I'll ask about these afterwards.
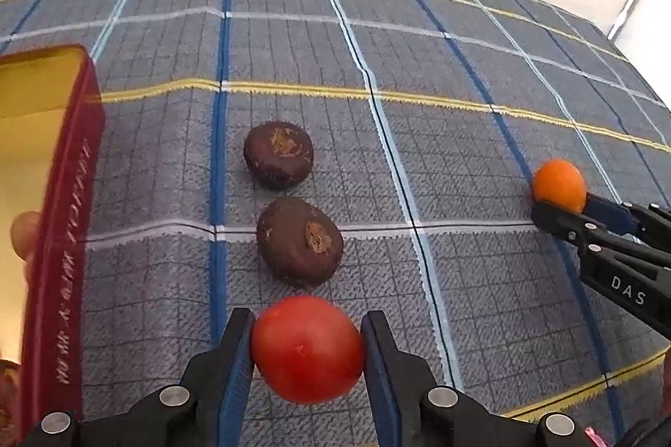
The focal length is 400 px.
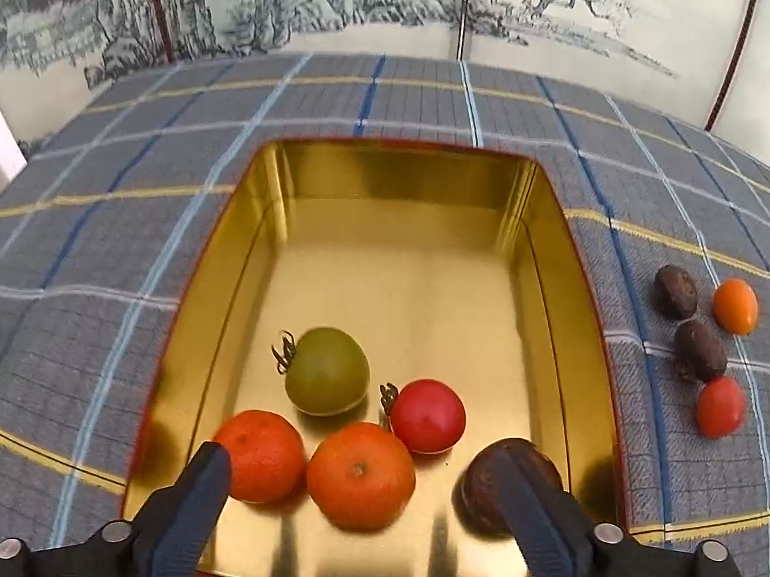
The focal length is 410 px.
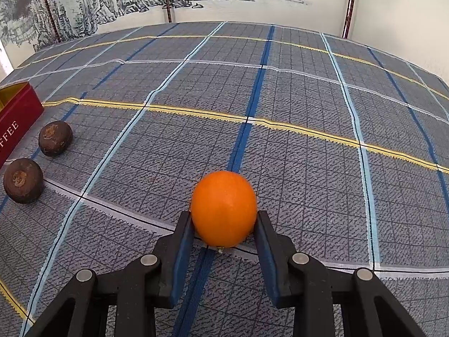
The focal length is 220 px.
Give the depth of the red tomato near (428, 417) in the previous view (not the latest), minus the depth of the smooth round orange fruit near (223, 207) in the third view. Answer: 0.058 metres
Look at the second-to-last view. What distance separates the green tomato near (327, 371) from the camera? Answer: 0.165 metres
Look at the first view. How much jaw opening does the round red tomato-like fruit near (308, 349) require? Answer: 0.029 metres
